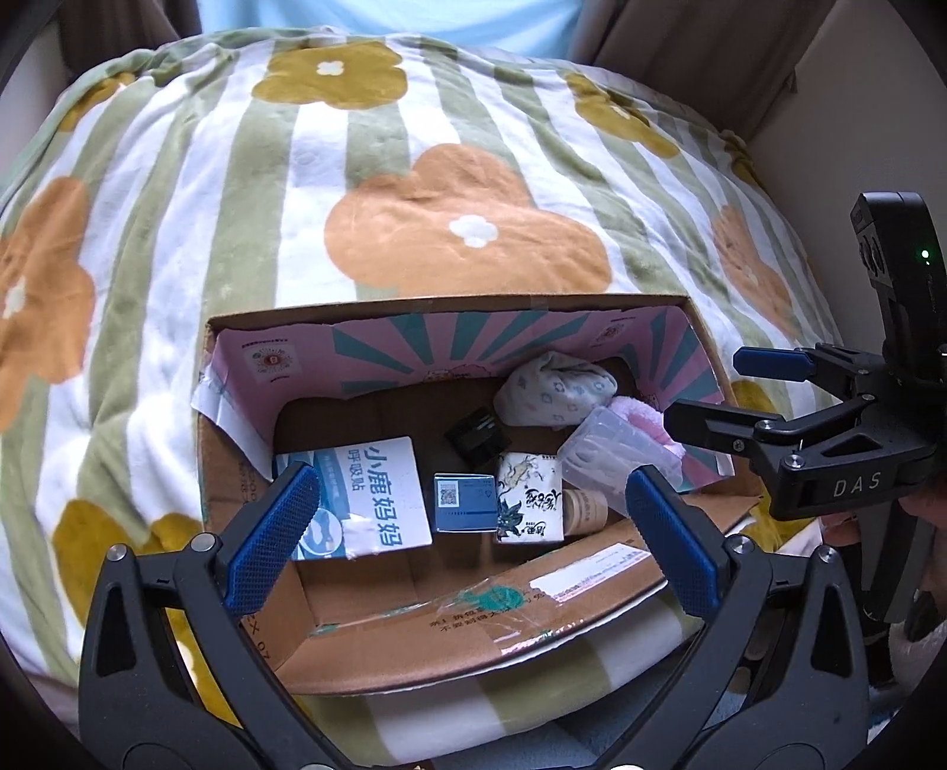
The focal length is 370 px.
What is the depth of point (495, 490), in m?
0.214
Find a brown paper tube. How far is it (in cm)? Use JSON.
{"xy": [586, 510], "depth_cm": 22.8}
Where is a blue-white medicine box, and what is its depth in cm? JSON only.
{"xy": [373, 498], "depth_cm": 19.2}
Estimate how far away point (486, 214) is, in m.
0.356
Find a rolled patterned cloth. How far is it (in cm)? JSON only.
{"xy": [557, 388], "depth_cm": 23.2}
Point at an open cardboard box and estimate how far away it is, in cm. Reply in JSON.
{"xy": [474, 628], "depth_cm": 14.1}
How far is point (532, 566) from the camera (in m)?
0.202
